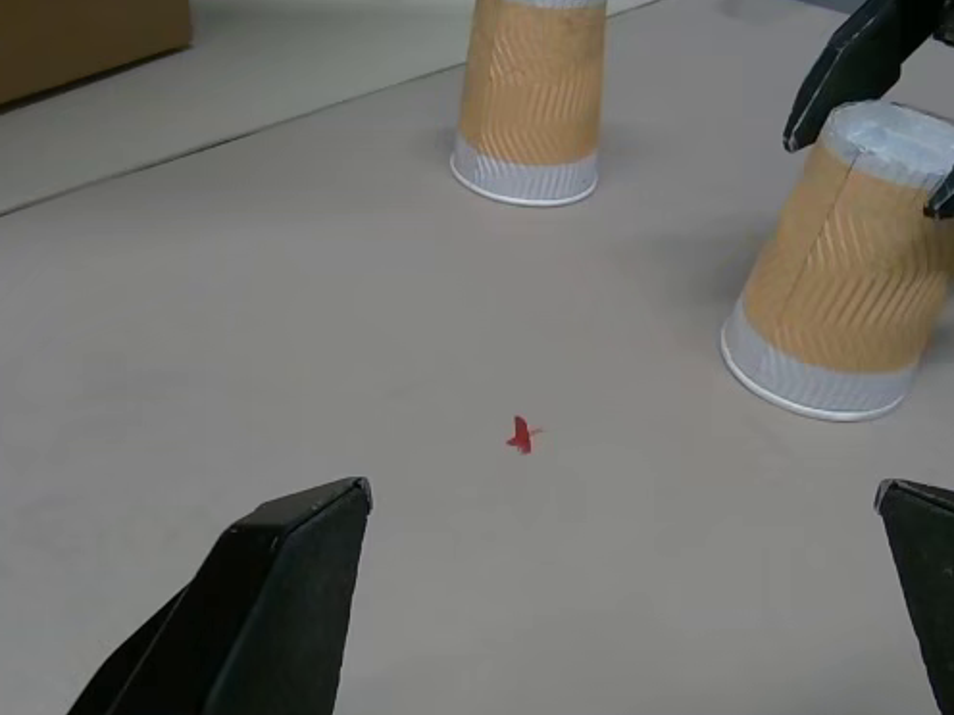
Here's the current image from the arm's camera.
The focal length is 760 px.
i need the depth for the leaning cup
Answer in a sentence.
The distance from the camera to the leaning cup is 0.234 m.
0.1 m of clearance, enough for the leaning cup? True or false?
true
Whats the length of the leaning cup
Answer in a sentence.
Based on the photo, the length of the leaning cup is estimated at 0.097 m.
